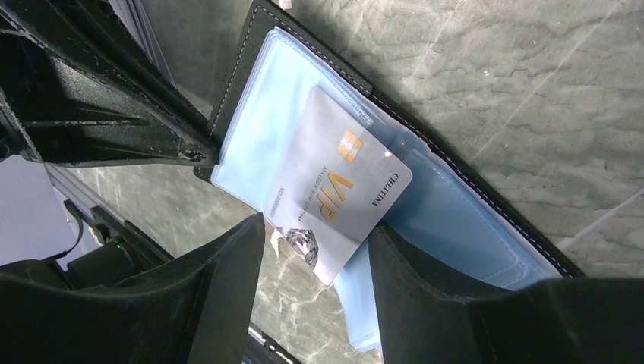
camera depth of the spot at pixel (x=83, y=142)	0.164 metres
camera depth of the spot at pixel (x=314, y=181)	0.148 metres
the spot at pixel (x=456, y=241) depth	0.123 metres
distance between the spot at pixel (x=314, y=181) and the spot at pixel (x=617, y=261)	0.110 metres
the spot at pixel (x=176, y=294)/the spot at pixel (x=72, y=263) closer to camera	the spot at pixel (x=176, y=294)
3D dist the spot at pixel (x=72, y=263) to the spot at pixel (x=456, y=241)	0.424 metres
the spot at pixel (x=108, y=277) depth value	0.375 metres
